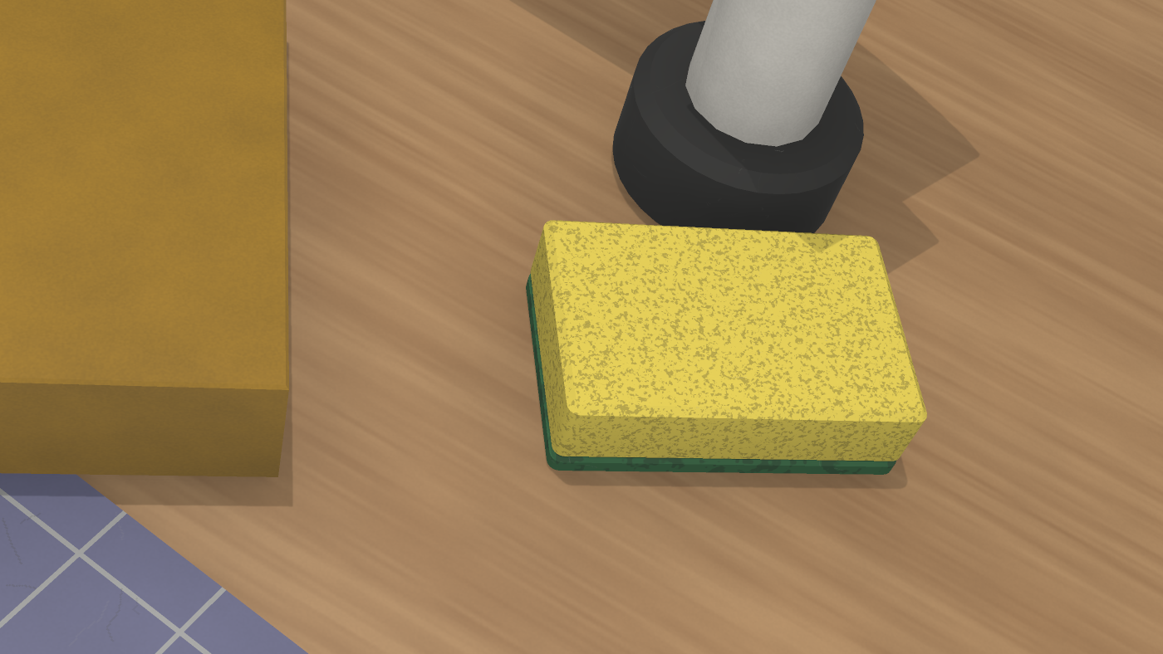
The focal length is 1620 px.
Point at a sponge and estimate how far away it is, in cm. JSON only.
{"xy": [718, 351], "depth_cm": 41.9}
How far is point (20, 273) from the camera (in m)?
0.372
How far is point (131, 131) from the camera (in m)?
0.404
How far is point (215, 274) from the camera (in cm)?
38.3
